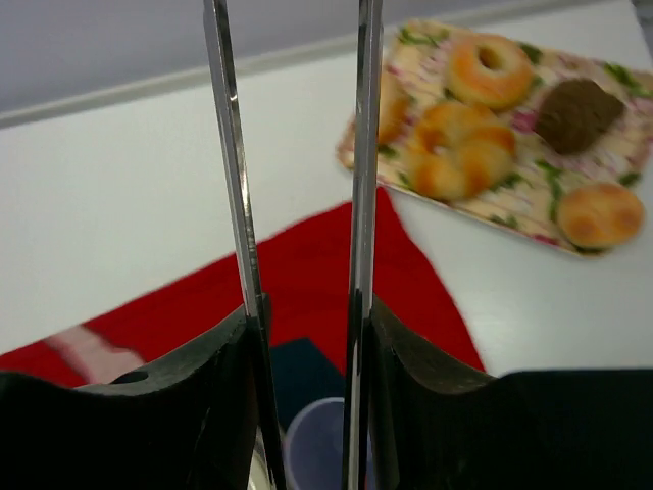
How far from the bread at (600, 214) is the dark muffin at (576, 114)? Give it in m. 0.10 m
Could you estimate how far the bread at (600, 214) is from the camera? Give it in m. 0.35 m
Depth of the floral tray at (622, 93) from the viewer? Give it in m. 0.42 m
